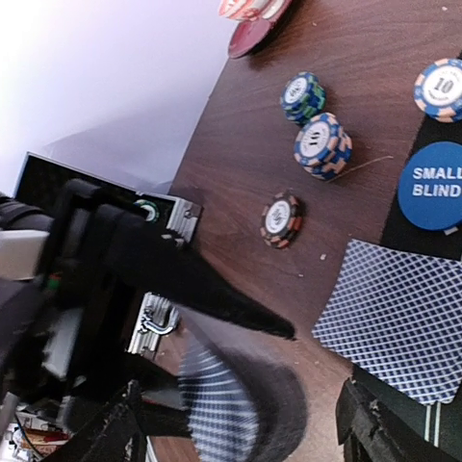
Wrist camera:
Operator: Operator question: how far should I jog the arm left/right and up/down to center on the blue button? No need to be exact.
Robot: 4 inches right, 2 inches up.
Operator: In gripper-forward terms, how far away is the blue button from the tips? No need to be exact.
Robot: 3 inches.
